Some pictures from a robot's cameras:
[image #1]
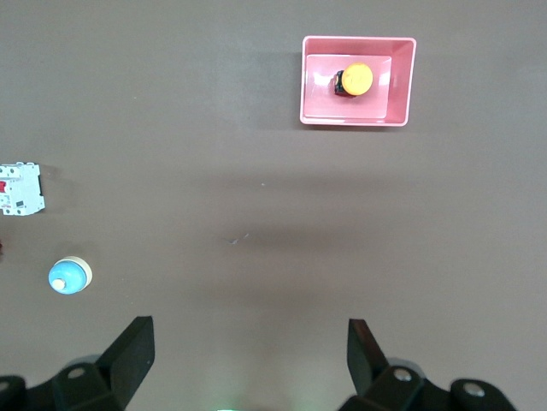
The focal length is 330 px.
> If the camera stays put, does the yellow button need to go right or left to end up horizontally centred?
Left
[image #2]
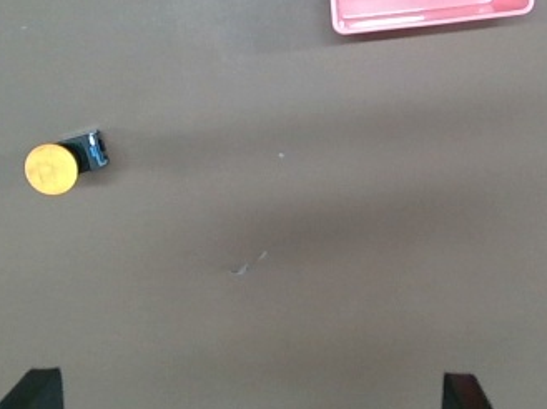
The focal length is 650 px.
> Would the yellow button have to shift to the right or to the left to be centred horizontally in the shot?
Right
